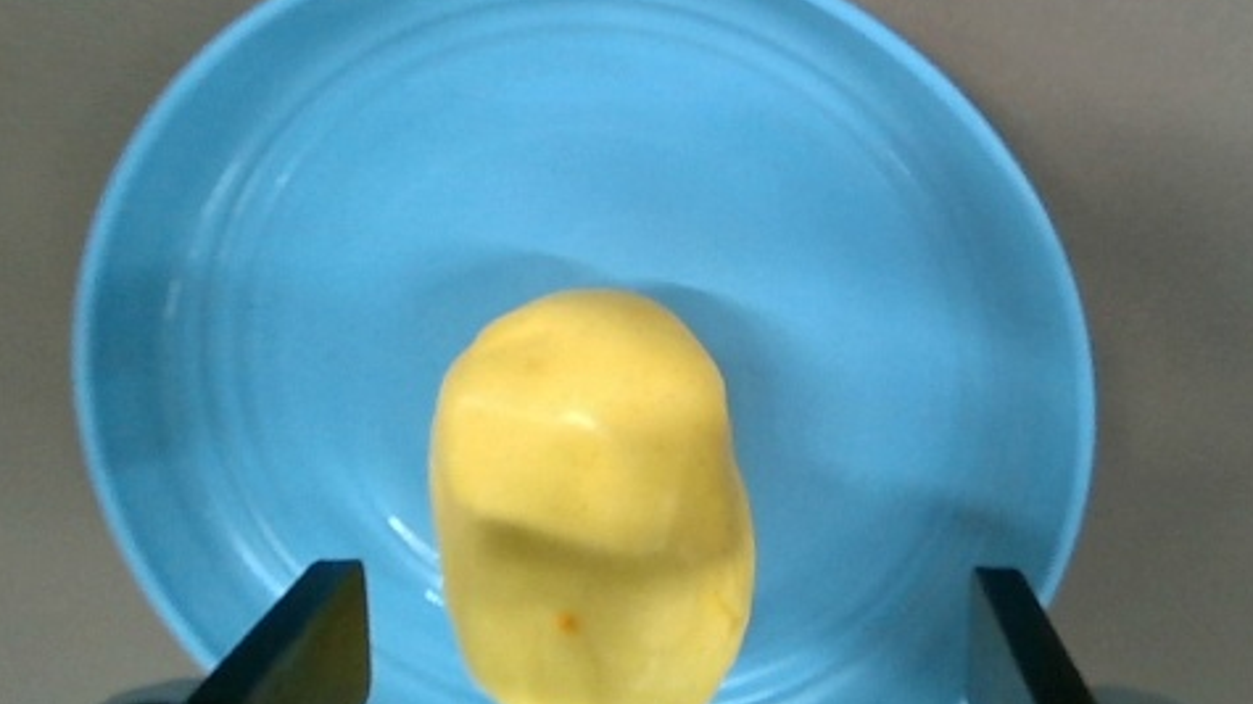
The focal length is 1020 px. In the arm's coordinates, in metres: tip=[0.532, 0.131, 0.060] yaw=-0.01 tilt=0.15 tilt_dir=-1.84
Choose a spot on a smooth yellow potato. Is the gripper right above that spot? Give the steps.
Smooth yellow potato: pixel (584, 470)
Going straight down, the gripper lands at: (685, 537)
Error right in the image ≈ -0.017 m
Error up in the image ≈ 0.014 m
Image right, in the arm's axes = (cos(yaw), sin(yaw)) = (cos(-0.01), sin(-0.01)) = (1.000, -0.010)
Image up, in the arm's axes = (-sin(yaw), cos(yaw)) = (0.010, 1.000)
Move = error right × image right + error up × image up = -0.017 × (1.000, -0.010) + 0.014 × (0.010, 1.000) = (-0.017, 0.014) m
New position = tip + move = (0.532, 0.131) + (-0.017, 0.014) = (0.515, 0.145) m
Length of the move = √((-0.017)² + 0.014²) = 0.022 m
Lined up (within 0.02 m)? 0.022 ≥ 0.02, so no
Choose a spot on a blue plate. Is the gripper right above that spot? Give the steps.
Blue plate: pixel (478, 119)
Going straight down, the gripper lands at: (685, 537)
Error right in the image ≈ -0.043 m
Error up in the image ≈ 0.067 m
Image right, in the arm's axes = (cos(yaw), sin(yaw)) = (cos(-0.01), sin(-0.01)) = (1.000, -0.010)
Image up, in the arm's axes = (-sin(yaw), cos(yaw)) = (0.010, 1.000)
Move = error right × image right + error up × image up = -0.043 × (1.000, -0.010) + 0.067 × (0.010, 1.000) = (-0.042, 0.067) m
New position = tip + move = (0.532, 0.131) + (-0.042, 0.067) = (0.490, 0.198) m
Length of the move = √((-0.042)² + 0.067²) = 0.079 m
Lined up (within 0.02 m)? 0.079 ≥ 0.02, so no
